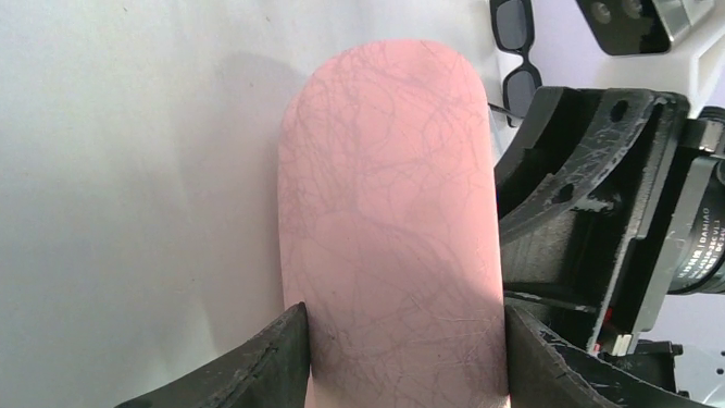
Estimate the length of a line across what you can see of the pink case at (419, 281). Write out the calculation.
Physical span ≈ 6.6 cm
Edges: (283, 290), (500, 276)
Apparent span = √((500 - 283)² + (290 - 276)²) = 217 px
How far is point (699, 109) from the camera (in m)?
0.174
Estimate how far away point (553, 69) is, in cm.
72.3
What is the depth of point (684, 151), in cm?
16.3
